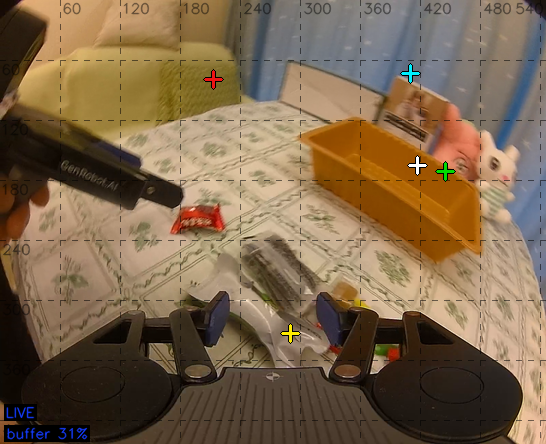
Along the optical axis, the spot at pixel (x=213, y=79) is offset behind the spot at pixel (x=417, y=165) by 27 inches.
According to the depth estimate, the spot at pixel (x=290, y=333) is 6 inches from the camera.
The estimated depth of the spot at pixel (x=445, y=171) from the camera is 14 inches.
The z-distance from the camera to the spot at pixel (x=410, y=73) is 26 inches.
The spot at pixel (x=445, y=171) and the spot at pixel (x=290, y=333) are 16 inches apart.
